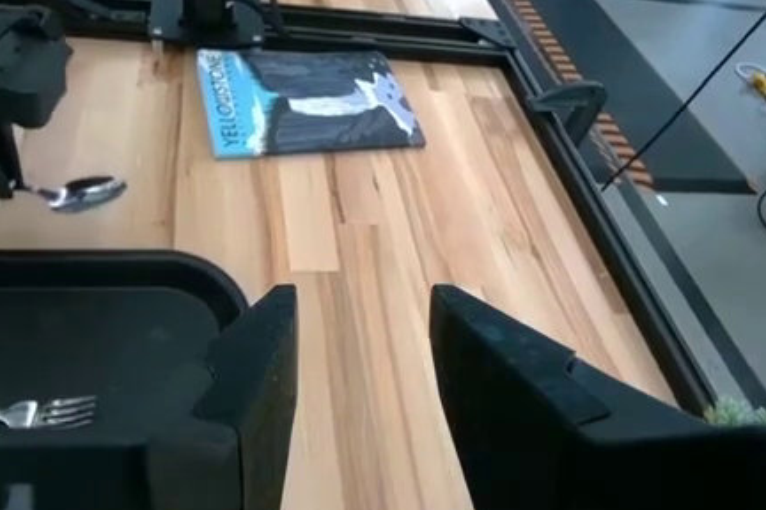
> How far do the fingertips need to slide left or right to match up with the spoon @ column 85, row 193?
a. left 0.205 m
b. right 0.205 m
a. left 0.205 m
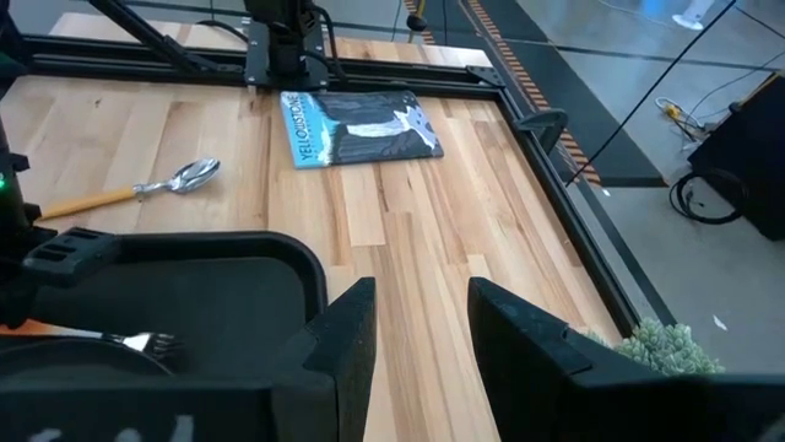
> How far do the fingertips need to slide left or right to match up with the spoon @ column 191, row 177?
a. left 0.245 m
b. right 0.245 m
a. left 0.245 m
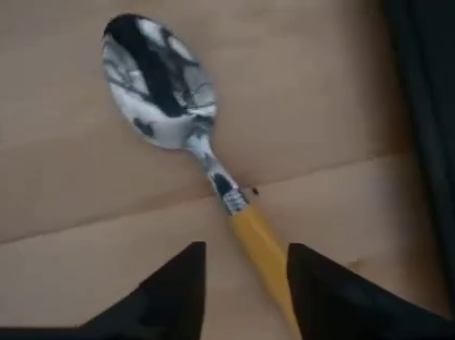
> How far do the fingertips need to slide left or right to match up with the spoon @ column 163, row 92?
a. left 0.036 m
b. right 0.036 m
a. left 0.036 m
